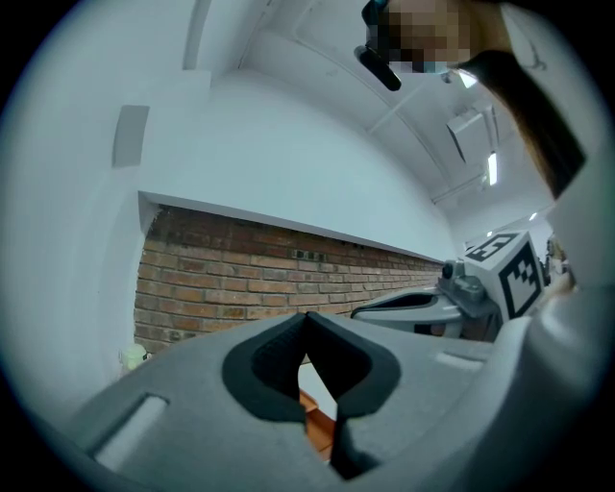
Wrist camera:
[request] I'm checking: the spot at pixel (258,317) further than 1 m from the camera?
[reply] nope
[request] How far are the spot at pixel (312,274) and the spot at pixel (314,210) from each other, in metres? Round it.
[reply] 0.34 m
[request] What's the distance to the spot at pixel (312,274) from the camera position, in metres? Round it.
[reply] 0.77 m
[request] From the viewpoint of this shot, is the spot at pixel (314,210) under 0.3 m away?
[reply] nope
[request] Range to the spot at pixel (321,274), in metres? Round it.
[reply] 0.80 m
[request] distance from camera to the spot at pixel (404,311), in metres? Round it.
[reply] 0.13 m
